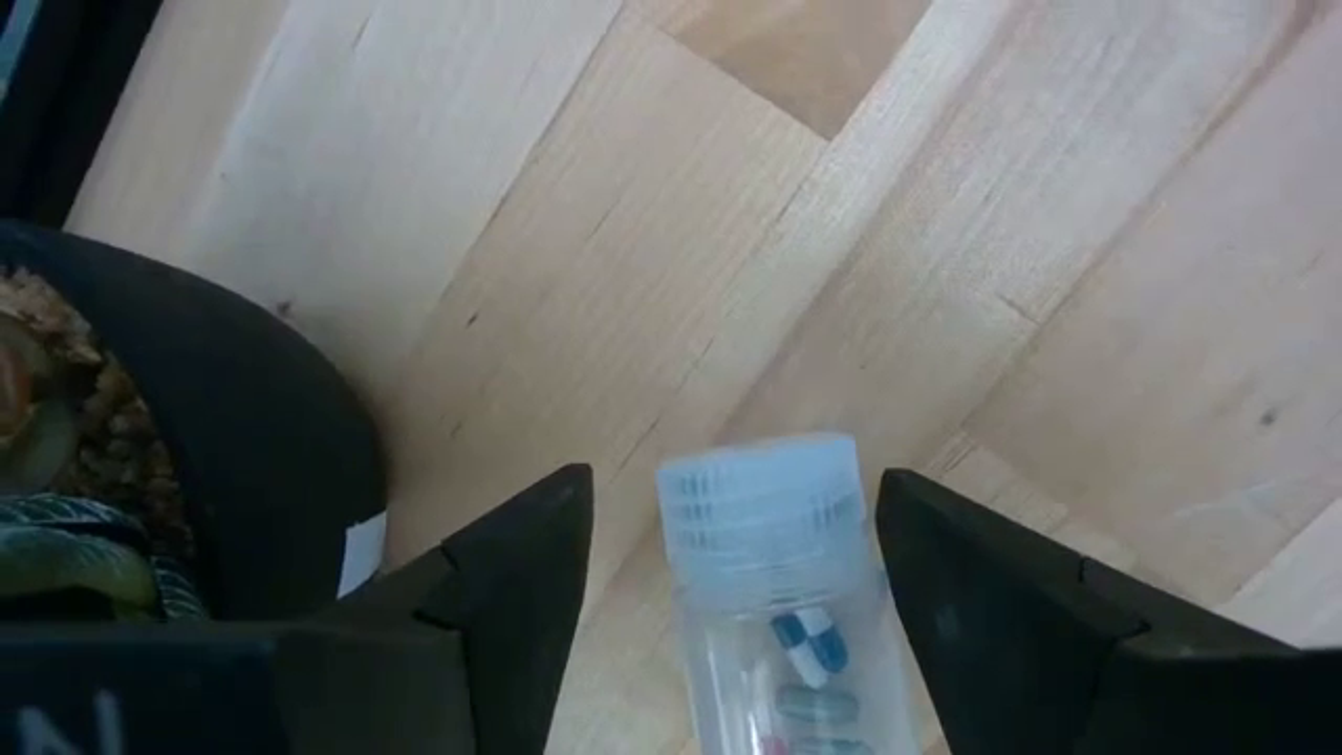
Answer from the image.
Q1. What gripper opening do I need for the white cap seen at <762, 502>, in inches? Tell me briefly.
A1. For the white cap seen at <762, 502>, the width is 1.3 in.

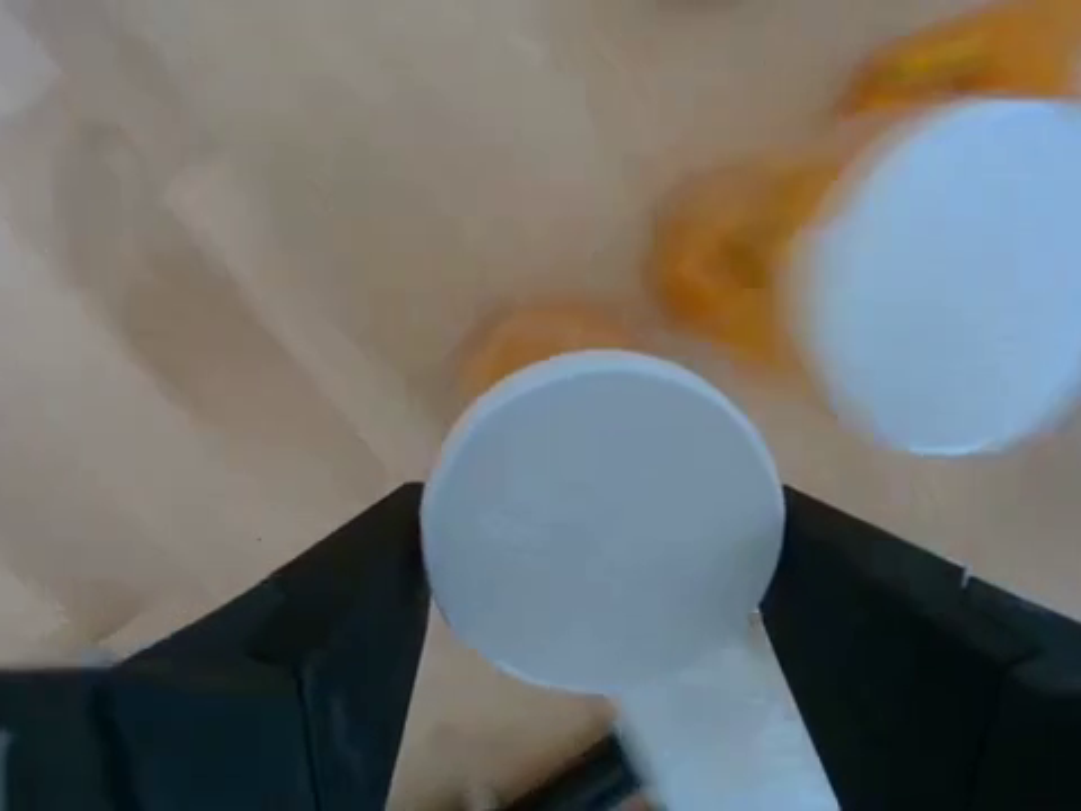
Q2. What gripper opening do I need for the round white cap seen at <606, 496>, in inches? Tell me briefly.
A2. For the round white cap seen at <606, 496>, the width is 1.8 in.

